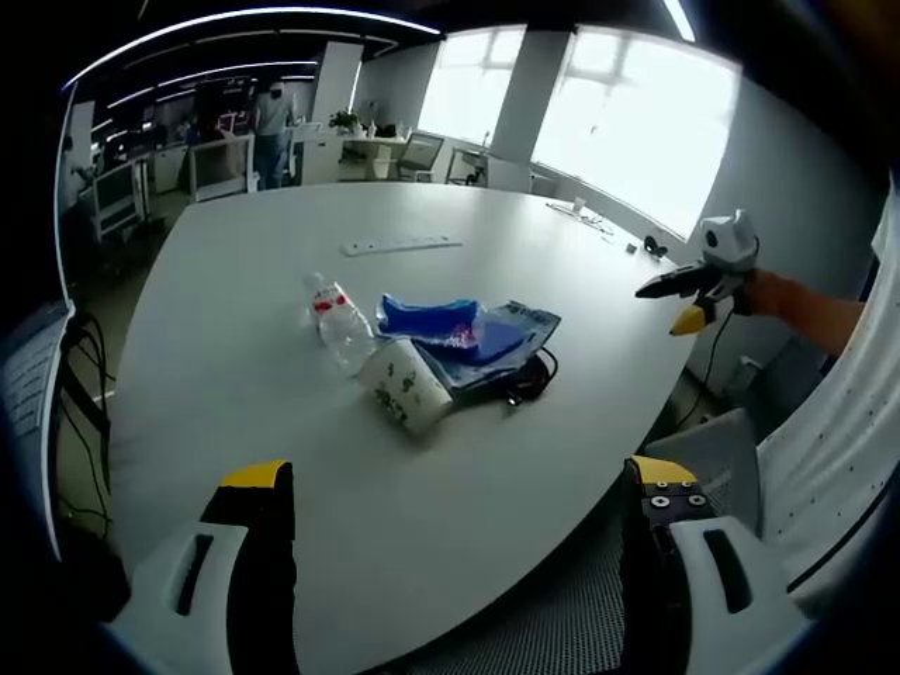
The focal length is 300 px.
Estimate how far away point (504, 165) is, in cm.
154.4
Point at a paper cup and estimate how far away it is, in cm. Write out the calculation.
Location: (395, 373)
Edges: (378, 351), (432, 423)
Size in pixels = √((432 - 378)² + (423 - 351)²) = 90 px
True size ≈ 8.6 cm
Depth = focal length × true size / size in pixels = 300 × 8.6 / 90 = 28.7 cm
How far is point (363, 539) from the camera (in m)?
0.197
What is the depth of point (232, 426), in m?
0.231
